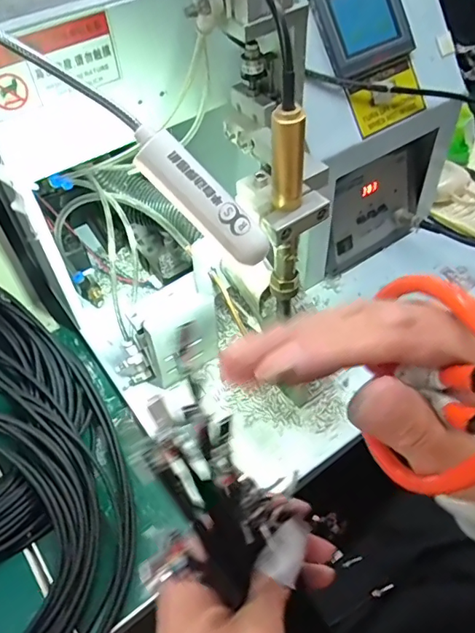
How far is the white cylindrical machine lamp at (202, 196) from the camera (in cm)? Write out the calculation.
Edge pixels: (135, 133), (262, 259)
Actual size: about 9.0 cm
Size in the image = sqrt((262 - 135)^2 + (259 - 133)^2) = 179 px
Focal length: about 510 px
Depth = focal length * actual size / size in the image = 510 * 9.0 / 179 = 25.6 cm
